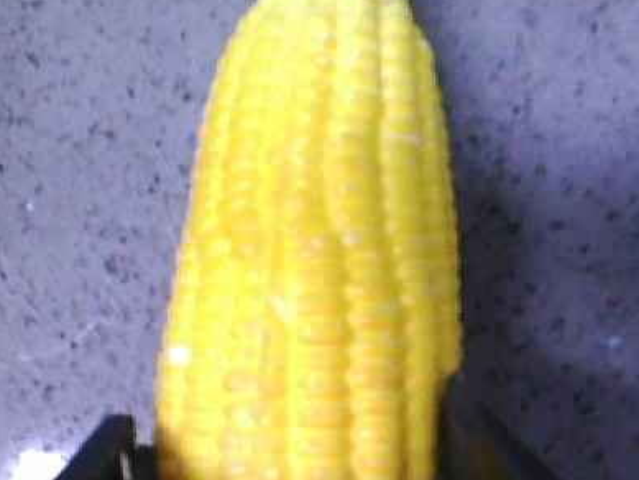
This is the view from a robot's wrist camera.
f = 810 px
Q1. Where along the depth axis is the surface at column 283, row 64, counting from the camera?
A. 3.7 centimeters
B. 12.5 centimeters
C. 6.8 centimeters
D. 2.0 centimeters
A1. B

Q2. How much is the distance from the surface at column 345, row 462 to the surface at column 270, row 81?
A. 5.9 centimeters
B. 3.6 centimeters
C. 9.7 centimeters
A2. A

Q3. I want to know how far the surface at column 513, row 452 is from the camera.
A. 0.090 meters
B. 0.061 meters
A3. A

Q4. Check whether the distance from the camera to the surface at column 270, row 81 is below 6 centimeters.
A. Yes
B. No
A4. B

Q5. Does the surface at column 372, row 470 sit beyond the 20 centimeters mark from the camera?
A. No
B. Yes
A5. A

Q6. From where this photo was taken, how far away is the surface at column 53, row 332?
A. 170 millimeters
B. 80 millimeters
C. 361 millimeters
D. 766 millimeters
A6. A

